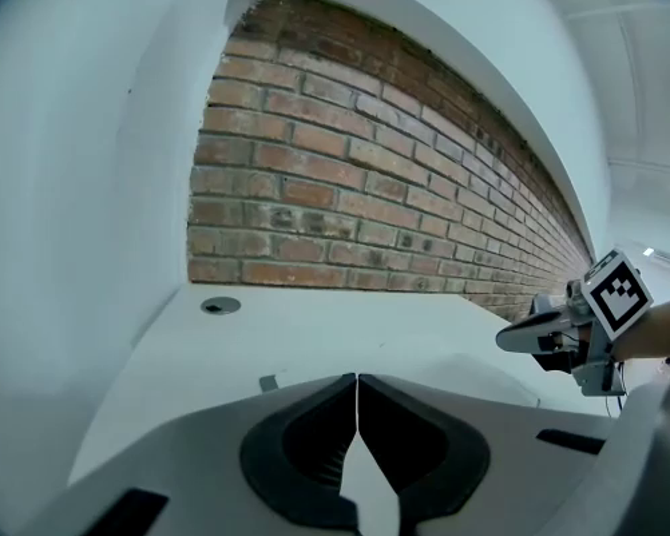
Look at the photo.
Q1. Depth to the surface at column 448, row 202, please.
A1. 53.9 cm

Q2. Which lies at a shorter distance from the camera: the surface at column 388, row 269 or the surface at column 276, row 201?
A2. The surface at column 276, row 201

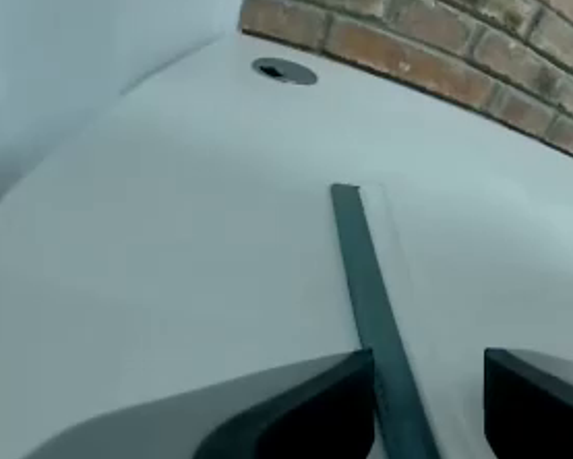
Q3. Depth to the surface at column 243, row 116, please.
A3. 23.1 cm

Q4. Which lies at a shorter distance from the camera: the surface at column 520, row 34 or the surface at column 234, row 182?
A4. The surface at column 234, row 182

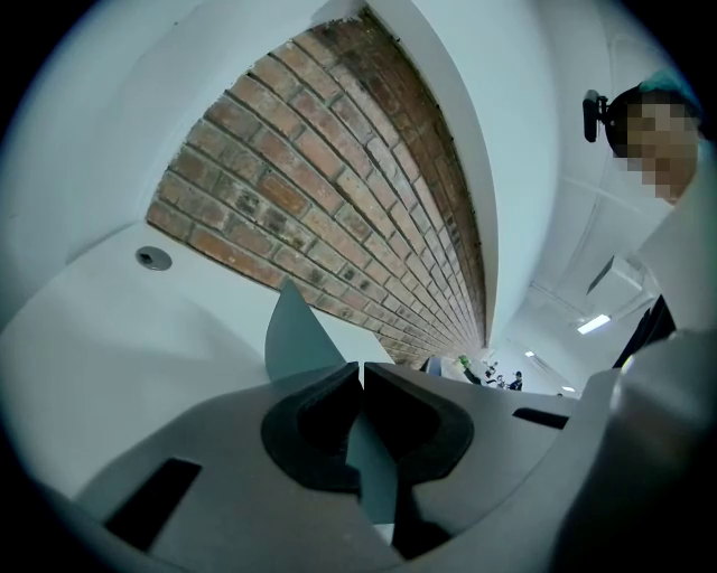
Q5. Depth to the surface at column 365, row 219, please.
A5. 44.5 cm

Q6. Which lies at a shorter distance from the camera: the surface at column 391, row 137 or the surface at column 364, row 278?
A6. The surface at column 391, row 137

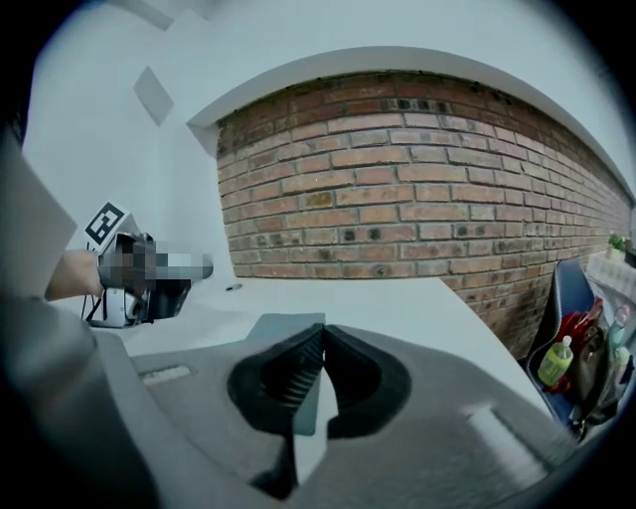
Q7. Depth to the surface at column 310, row 201, please.
A7. 47.0 cm

Q8. Which lies at a shorter distance from the camera: the surface at column 354, row 178 or the surface at column 439, row 345?
A8. The surface at column 439, row 345

